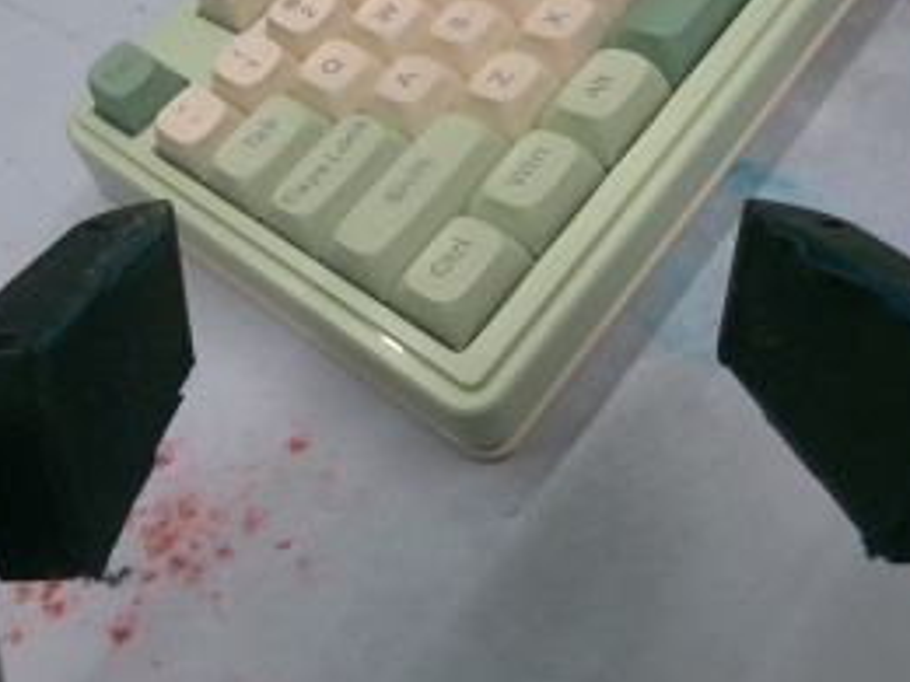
### If the arms must not cross, with one working from the image's left and the other from its right, which object goes to the right arm, the spacebar or the Ctrl key near (456, 288)?
The spacebar.

### Asked to hand over the left-hand one of the two as seen in the picture, which would you give, the spacebar or the Ctrl key near (456, 288)?
The Ctrl key.

### Calling sorted(objects, key=lambda o: o.y) on pixel coordinates with y pointing down, which is last, the spacebar or the Ctrl key near (456, 288)?
The Ctrl key.

